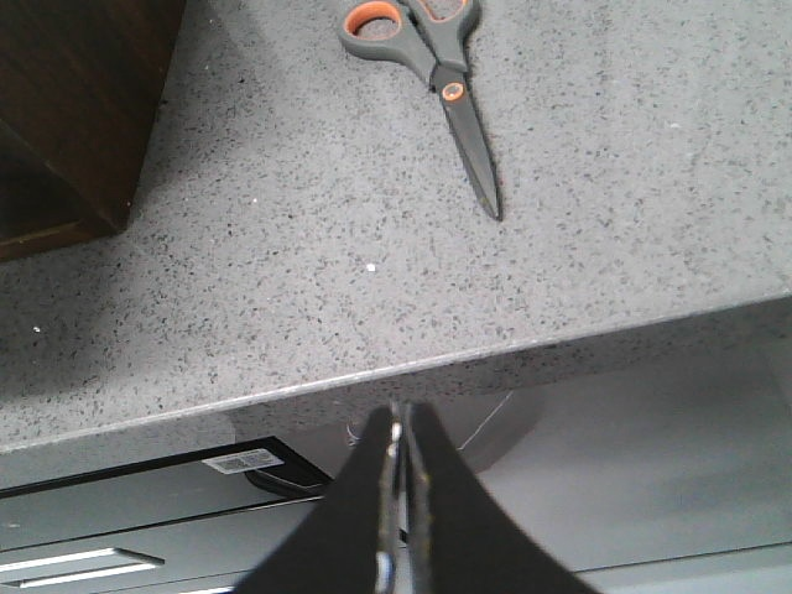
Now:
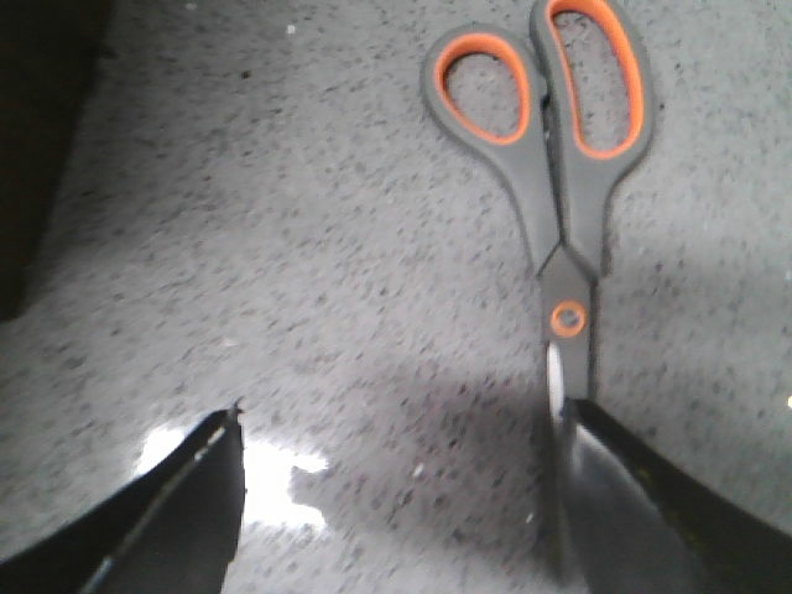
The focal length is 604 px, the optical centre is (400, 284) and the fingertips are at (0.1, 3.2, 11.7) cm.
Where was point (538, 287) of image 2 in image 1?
[436, 96]
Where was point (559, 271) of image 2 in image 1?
[442, 76]
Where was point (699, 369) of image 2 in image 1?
[549, 90]
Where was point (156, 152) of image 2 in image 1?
[197, 130]
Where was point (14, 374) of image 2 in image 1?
[126, 256]
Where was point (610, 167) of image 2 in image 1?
[455, 21]
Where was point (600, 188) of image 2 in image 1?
[453, 32]
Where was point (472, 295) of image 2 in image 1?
[397, 115]
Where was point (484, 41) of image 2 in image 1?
[368, 7]
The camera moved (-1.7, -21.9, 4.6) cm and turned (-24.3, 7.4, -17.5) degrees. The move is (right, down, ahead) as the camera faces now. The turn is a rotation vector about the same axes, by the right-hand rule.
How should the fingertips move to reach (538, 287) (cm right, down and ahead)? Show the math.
In image 1: (436, 96)
Lens distortion: small
Corrected for the turn = (436, 96) rotated by (24.3, -7.4, 17.5) degrees = (473, -230)
Disparity in y = -230 - 287 = -517 px
Pixels from centre = -230 - 284 = -514 px
Depth = (focal length × move down - pixels from centre × move ahead) / disparity = (604 × (-21.9) - (-514) × 4.6) / (-517) = (-13227.6 - (-2364.4)) / (-517) = -10863.2 / (-517) = 21.0 cm
Right of the camera = (x - centre x) × depth / focal length = (538 - 400) × 21.0 / 604 = 4.8 cm
Down from the camera = (y - centre y) × depth / focal length = (287 - 284) × 21.0 / 604 = 0.1 cm
Offset = (right, down, depth) - fingertips = (4.8, 0.1, 21.0) - (0.1, 3.2, 11.7) = (4.7, -3.1, 9.3) cm
Between the fingers? no
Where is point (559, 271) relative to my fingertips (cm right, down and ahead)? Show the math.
In image 1: (442, 76)
Lens distortion: small
Corrected for the turn = (442, 76) rotated by (24.3, -7.4, 17.5) degrees = (489, -257)
Disparity in y = -257 - 271 = -528 px
Pixels from centre = -257 - 284 = -541 px
Depth = (focal length × move down - pixels from centre × move ahead) / disparity = (604 × (-21.9) - (-541) × 4.6) / (-528) = (-13227.6 - (-2488.6)) / (-528) = -10739 / (-528) = 20.3 cm
Right of the camera = (x - centre x) × depth / focal length = (559 - 400) × 20.3 / 604 = 5.3 cm
Down from the camera = (y - centre y) × depth / focal length = (271 - 284) × 20.3 / 604 = -0.4 cm
Offset = (right, down, depth) - fingertips = (5.3, -0.4, 20.3) - (0.1, 3.2, 11.7) = (5.2, -3.6, 8.6) cm
Between the fingers? no
